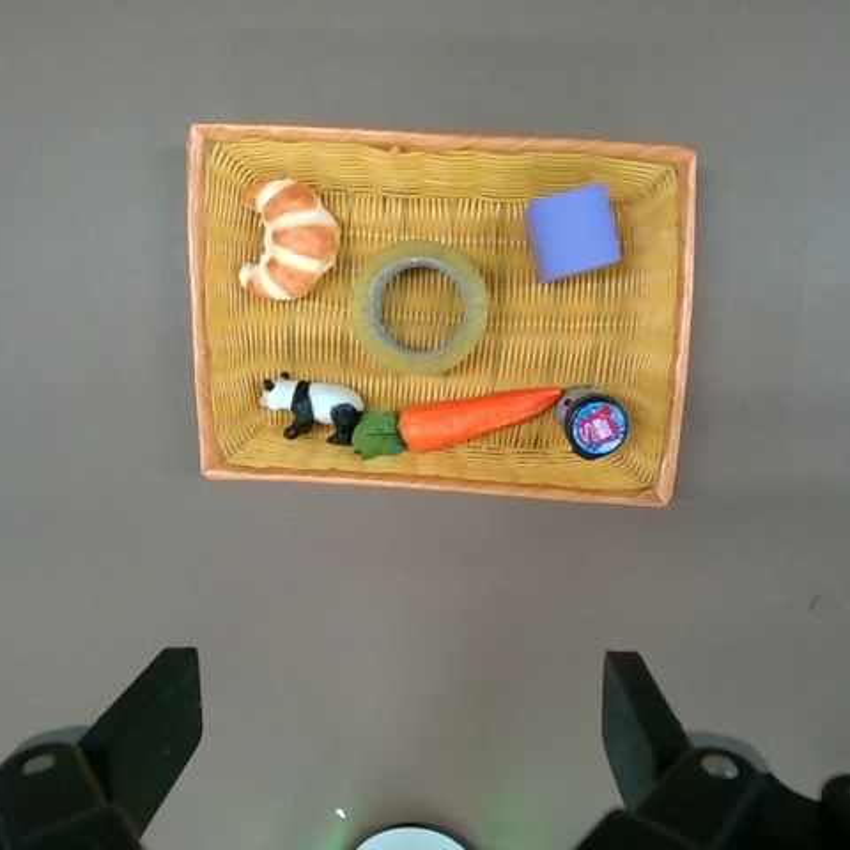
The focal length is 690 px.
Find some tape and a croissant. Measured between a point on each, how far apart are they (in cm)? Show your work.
Tape: pixel (406, 255), depth ≈ 56.2 cm
Croissant: pixel (303, 234), depth ≈ 55.7 cm
Difference across the image ≈ 8.5 cm
Depth difference = 56.2 - 55.7 = 0.5 cm
Straight-line distance = √(difference across the image² + depth difference²) = √(8.5² + 0.5²) = 8.5 cm
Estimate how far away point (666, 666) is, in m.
0.659
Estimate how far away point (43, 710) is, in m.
0.691
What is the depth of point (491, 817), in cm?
69.3
